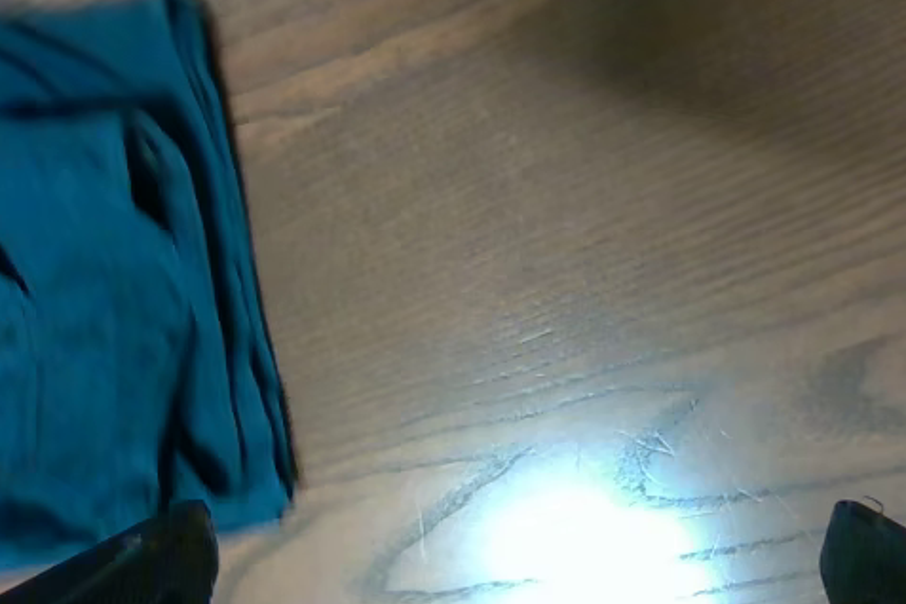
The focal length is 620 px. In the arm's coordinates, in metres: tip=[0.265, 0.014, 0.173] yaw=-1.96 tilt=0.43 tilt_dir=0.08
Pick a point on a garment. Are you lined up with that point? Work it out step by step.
Garment: pixel (48, 272)
Where the gripper would land: (603, 382)
Error right in the image: about -0.296 m
Error up in the image: about 0.050 m
Image right, in the arm's axes = (cos(yaw), sin(yaw)) = (cos(-1.96), sin(-1.96)) = (-0.379, -0.925)
Image up, in the arm's axes = (-sin(yaw), cos(yaw)) = (0.925, -0.379)
Move = error right * image right + error up * image up = -0.296 * (-0.379, -0.925) + 0.050 * (0.925, -0.379) = (0.158, 0.255) m
New position = tip + move = (0.265, 0.014) + (0.158, 0.255) = (0.423, 0.269) m
Length of the move = sqrt(0.158^2 + 0.255^2) = 0.300 m
Lined up (within 0.02 m)? 0.300 >= 0.02, so no
